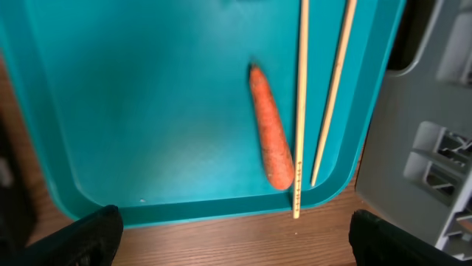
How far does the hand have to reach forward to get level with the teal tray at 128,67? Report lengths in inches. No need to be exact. 5 in
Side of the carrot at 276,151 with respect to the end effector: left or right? right
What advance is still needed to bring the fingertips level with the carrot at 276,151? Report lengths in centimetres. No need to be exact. 12 cm
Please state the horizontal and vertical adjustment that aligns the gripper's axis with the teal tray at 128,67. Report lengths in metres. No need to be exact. 0.09 m to the left / 0.04 m up
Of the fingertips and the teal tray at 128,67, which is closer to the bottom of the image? the fingertips
